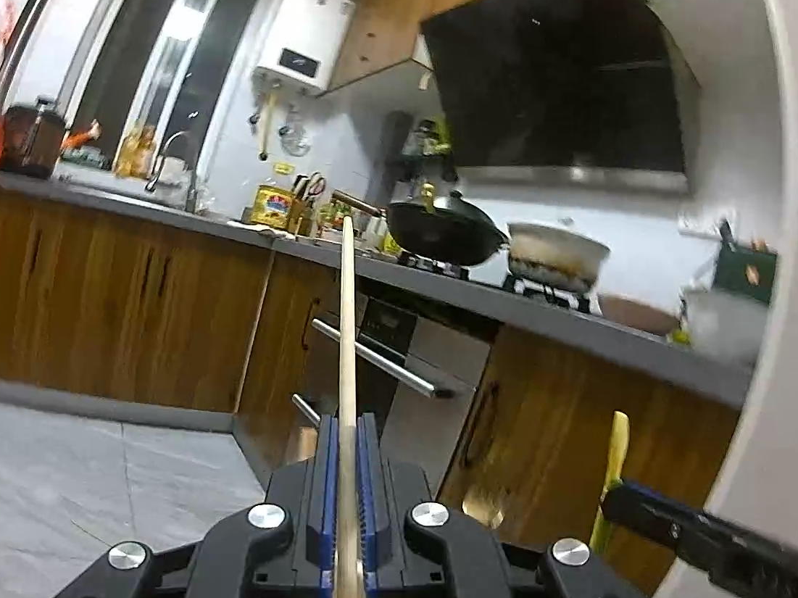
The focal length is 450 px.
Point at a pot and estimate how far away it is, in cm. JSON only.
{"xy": [451, 230], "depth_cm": 115.4}
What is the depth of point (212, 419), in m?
1.65
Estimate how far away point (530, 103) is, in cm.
113.8
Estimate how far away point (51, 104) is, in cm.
124.1
